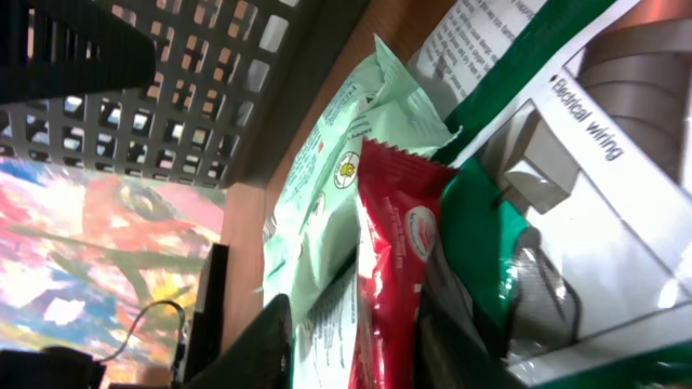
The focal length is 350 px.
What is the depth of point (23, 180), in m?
0.788
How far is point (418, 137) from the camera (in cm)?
10.7
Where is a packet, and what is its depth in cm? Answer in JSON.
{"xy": [381, 109], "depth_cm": 12.3}
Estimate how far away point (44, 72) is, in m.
0.100
